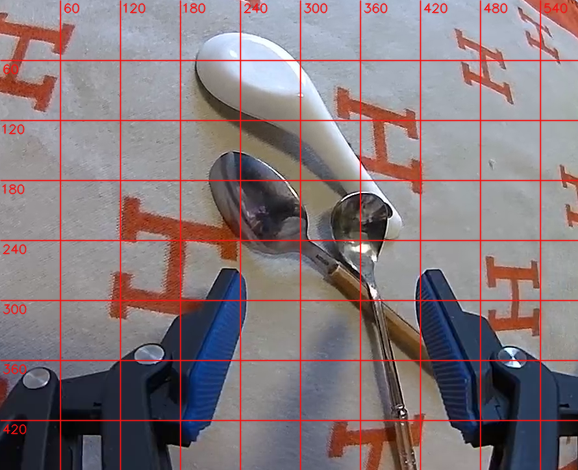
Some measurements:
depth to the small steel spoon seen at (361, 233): 6.3 inches.
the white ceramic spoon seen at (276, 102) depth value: 5.9 inches.
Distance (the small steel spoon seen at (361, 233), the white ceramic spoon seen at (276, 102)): 2.4 inches.
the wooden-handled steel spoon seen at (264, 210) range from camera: 5.9 inches.
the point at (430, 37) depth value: 8.3 inches.
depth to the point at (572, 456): 7.6 inches.
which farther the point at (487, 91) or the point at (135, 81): The point at (487, 91).
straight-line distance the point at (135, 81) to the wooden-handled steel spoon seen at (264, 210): 3.0 inches.
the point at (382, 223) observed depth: 6.5 inches.
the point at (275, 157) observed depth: 6.5 inches.
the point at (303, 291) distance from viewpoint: 6.3 inches.
